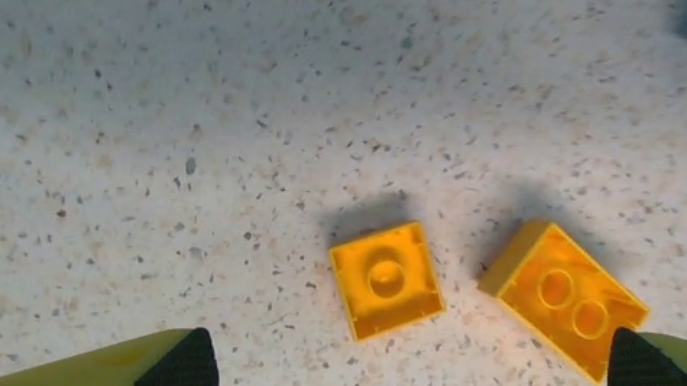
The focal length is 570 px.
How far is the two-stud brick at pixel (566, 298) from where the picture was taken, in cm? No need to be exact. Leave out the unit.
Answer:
19
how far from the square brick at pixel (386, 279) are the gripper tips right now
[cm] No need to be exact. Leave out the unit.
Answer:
9
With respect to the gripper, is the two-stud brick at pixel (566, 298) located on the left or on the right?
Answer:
right
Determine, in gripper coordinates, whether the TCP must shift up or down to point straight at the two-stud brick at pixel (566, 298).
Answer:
down
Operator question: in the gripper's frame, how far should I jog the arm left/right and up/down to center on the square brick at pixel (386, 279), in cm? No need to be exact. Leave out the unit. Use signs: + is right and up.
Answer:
-1, -5
